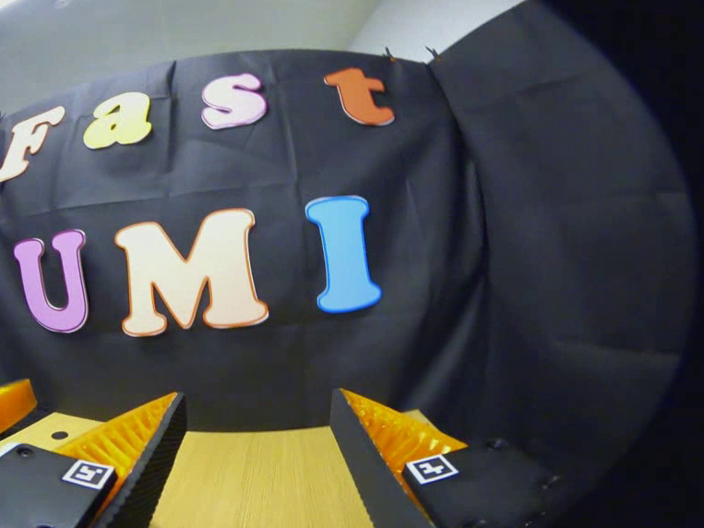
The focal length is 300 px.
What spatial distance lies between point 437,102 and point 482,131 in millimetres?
197

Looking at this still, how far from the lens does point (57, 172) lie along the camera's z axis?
524 mm

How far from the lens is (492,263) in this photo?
0.81 m

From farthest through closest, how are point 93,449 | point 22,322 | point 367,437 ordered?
point 22,322 > point 367,437 > point 93,449

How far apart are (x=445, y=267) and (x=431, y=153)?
0.36 meters

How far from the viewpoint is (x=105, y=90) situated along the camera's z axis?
60.1 centimetres

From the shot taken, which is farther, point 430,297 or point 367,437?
point 430,297

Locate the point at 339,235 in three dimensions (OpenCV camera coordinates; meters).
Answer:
(-0.030, -0.078, 0.731)

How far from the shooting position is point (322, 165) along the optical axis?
75.3 centimetres

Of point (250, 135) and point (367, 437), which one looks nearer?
point (367, 437)

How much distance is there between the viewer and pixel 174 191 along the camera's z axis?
0.65m

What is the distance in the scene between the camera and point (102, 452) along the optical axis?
54mm

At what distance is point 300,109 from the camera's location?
0.76 meters

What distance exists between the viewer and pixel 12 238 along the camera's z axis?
17.42 inches

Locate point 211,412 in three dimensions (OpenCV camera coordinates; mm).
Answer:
(-334, 441, 615)

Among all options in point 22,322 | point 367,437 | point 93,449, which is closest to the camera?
point 93,449

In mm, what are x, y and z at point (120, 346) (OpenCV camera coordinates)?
(-571, 243, 554)

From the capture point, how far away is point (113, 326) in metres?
0.55

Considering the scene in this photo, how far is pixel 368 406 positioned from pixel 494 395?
2.902 ft

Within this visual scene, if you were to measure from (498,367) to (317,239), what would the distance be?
67.7 centimetres

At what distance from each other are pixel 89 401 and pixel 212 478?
0.47 metres

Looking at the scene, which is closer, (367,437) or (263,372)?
(367,437)

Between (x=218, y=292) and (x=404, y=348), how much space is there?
1.646 ft
